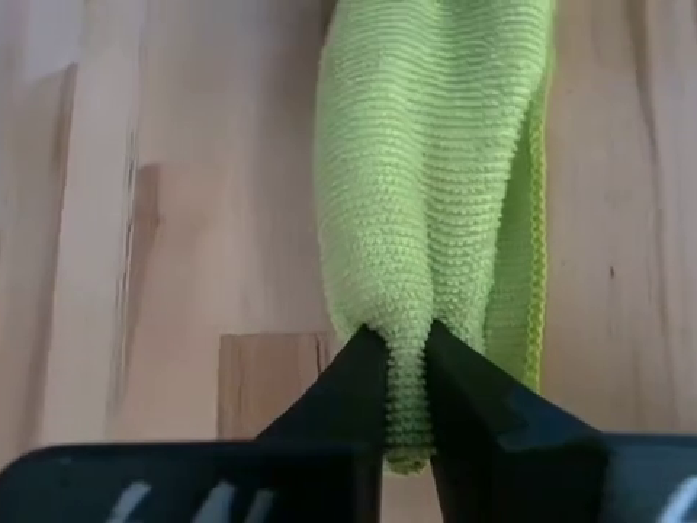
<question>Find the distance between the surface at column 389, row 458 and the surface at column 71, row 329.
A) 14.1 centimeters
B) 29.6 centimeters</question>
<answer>A</answer>
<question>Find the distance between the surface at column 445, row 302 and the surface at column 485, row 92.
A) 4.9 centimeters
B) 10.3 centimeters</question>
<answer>A</answer>
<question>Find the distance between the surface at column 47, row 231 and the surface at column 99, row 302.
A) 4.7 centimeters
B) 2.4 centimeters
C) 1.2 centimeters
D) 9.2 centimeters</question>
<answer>A</answer>
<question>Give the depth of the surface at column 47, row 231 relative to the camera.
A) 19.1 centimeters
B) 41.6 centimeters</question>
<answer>A</answer>
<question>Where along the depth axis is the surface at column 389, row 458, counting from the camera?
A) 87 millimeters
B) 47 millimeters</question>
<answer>A</answer>
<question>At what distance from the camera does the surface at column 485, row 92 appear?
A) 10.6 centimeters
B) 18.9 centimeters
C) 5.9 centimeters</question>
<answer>A</answer>
